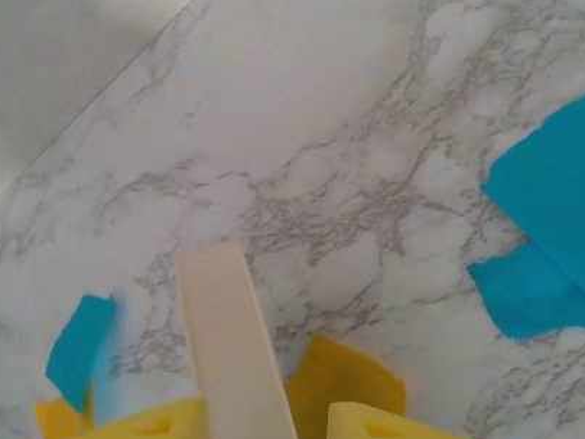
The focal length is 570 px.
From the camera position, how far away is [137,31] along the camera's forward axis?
329 millimetres

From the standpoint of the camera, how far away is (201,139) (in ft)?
0.997

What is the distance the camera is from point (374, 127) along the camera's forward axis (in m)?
0.245

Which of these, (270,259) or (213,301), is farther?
(270,259)

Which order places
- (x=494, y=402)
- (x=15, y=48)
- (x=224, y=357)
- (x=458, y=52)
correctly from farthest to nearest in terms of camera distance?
(x=15, y=48)
(x=458, y=52)
(x=494, y=402)
(x=224, y=357)

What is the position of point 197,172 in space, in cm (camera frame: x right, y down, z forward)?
(-5.1, -2.5, 30.2)

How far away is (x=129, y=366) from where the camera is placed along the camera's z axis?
0.310 meters

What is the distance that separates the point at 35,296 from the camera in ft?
1.216

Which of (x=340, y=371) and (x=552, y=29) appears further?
(x=340, y=371)

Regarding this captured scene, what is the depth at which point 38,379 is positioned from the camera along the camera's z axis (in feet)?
1.165

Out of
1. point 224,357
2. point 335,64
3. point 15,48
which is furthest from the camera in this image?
point 15,48

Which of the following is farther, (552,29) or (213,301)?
(552,29)

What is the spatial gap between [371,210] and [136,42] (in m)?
0.189

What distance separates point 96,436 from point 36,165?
0.359 metres

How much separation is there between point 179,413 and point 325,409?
166mm

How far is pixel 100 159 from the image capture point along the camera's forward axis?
35.1cm

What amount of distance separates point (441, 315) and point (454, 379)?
0.023m

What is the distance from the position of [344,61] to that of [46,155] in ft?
0.771

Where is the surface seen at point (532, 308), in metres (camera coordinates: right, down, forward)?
(0.082, 0.031, 0.200)

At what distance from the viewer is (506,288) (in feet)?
0.674

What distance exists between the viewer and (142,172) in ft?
1.073

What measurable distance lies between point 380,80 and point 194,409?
0.630ft

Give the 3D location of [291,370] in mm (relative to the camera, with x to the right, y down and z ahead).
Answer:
(-1, 66, 251)
